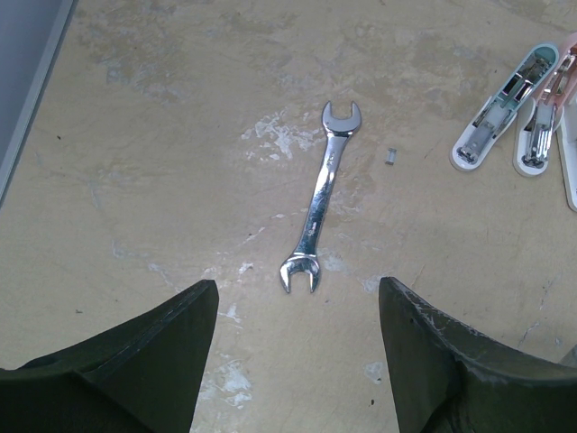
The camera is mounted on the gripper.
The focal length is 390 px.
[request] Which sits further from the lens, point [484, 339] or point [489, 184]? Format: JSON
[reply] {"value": "point [489, 184]"}
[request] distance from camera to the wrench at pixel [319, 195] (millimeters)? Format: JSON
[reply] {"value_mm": 331}
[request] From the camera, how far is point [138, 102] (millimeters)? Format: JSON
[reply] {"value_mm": 359}
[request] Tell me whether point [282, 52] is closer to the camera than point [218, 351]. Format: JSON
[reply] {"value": false}
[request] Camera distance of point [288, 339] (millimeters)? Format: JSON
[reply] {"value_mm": 311}
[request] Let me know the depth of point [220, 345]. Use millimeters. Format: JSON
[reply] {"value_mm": 313}
